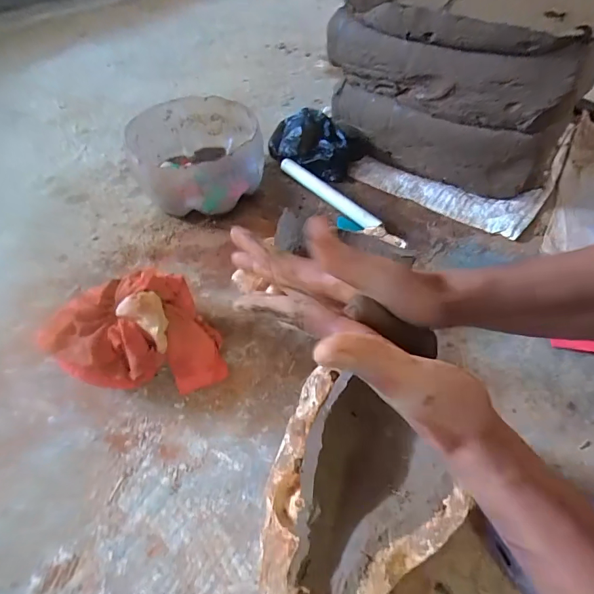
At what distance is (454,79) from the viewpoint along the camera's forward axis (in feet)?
2.00

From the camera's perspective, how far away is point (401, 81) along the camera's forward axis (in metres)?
0.67

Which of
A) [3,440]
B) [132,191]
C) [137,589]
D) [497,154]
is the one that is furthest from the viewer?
[132,191]

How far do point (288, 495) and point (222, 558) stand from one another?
0.335ft

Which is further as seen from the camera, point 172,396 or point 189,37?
point 189,37

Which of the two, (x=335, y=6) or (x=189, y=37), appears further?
(x=335, y=6)

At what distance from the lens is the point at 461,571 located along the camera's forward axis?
393 mm

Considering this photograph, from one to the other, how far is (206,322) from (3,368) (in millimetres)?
305

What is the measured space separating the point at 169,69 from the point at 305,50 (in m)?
0.41

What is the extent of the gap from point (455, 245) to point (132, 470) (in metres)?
0.59

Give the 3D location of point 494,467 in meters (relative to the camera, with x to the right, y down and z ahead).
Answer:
(0.105, 0.090, 0.206)

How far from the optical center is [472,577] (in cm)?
38.9

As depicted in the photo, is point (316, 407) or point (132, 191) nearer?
point (316, 407)

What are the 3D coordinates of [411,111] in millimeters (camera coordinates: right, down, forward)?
(201, -327, 687)

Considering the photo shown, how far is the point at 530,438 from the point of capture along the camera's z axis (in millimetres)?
470

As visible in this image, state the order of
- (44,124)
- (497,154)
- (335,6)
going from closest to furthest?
1. (497,154)
2. (44,124)
3. (335,6)

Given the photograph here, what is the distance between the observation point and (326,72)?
108.0 cm

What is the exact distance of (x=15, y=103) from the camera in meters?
0.94

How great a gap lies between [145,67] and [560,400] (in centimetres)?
130.6

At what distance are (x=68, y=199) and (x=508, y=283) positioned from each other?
79.4cm

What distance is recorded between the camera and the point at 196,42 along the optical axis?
119.5 cm

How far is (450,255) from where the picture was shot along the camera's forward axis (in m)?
0.66

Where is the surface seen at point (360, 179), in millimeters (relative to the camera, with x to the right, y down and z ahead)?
(125, -232, 772)
